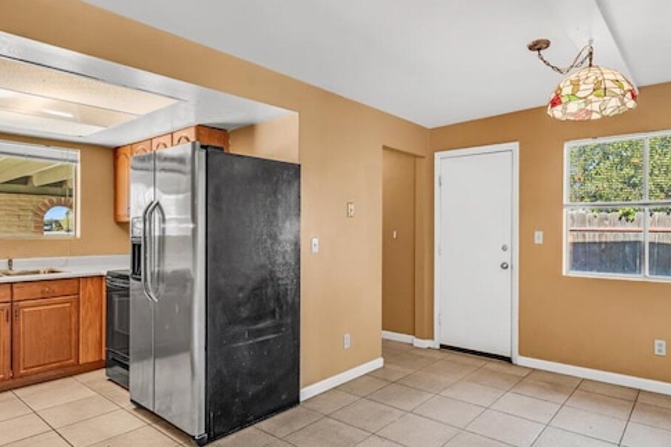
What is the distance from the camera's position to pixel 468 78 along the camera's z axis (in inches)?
128

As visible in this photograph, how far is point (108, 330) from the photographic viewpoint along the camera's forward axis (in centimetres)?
395

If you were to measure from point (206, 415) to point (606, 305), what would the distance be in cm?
327

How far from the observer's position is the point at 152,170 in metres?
3.05

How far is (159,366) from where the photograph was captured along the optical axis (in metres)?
2.96

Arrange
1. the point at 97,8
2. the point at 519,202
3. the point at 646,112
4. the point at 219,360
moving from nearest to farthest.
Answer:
the point at 97,8 → the point at 219,360 → the point at 646,112 → the point at 519,202

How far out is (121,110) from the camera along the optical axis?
12.2 feet

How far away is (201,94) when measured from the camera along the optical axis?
9.55ft

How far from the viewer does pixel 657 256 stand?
331 cm

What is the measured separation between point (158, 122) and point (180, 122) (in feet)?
0.73

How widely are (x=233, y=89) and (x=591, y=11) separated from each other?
2.14 m

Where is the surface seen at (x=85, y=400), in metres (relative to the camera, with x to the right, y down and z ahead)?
(-1.91, 1.36, 3.41)

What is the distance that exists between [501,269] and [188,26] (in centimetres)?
339

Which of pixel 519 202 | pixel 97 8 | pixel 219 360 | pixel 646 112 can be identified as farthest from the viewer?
pixel 519 202

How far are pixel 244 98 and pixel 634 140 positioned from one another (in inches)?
124

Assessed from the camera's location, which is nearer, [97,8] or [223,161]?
[97,8]

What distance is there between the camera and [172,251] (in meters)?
2.84

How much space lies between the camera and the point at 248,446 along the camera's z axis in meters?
2.64

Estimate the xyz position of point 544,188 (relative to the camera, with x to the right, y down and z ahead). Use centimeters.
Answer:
(197, -32, 391)

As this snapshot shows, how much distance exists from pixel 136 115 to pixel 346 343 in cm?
262

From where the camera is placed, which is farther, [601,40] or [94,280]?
[94,280]

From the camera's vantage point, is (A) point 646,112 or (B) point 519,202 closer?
(A) point 646,112

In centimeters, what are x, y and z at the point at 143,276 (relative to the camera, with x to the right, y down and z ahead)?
(-132, 37, 306)
